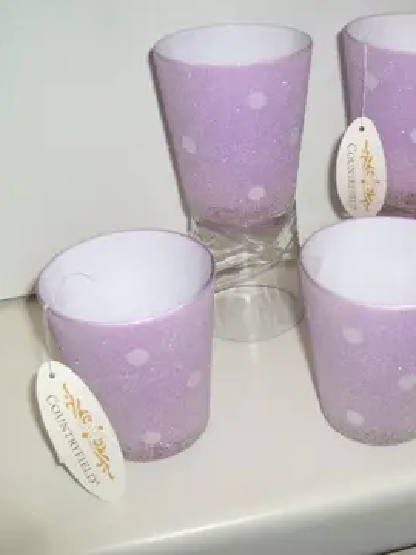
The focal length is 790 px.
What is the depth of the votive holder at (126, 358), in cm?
34.1
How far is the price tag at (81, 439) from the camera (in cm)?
31.2
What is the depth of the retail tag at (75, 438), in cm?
31.2
